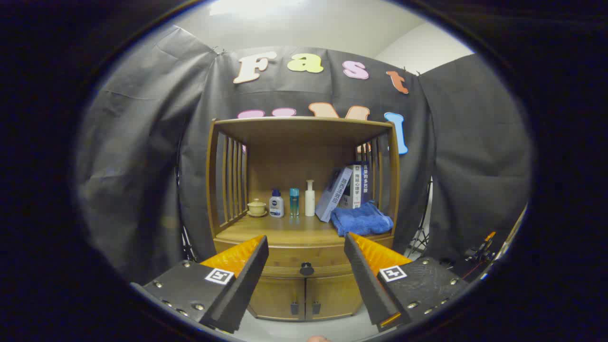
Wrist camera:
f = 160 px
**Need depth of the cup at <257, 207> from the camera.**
61.9 cm.

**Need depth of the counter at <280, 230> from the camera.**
49.6 cm.

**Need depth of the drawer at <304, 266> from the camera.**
36.1 cm.

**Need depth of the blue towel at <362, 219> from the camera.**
43.7 cm.

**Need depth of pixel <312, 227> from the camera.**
52.8 cm.

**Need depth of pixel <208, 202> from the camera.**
36.1 cm.

